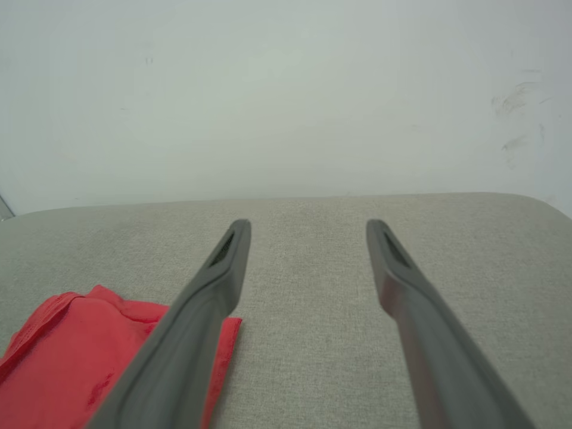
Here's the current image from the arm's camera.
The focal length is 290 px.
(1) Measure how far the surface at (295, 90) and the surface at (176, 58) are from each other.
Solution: approximately 0.258 metres
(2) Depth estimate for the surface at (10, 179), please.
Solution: approximately 0.877 metres
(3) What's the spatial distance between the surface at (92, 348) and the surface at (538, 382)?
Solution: approximately 0.378 metres
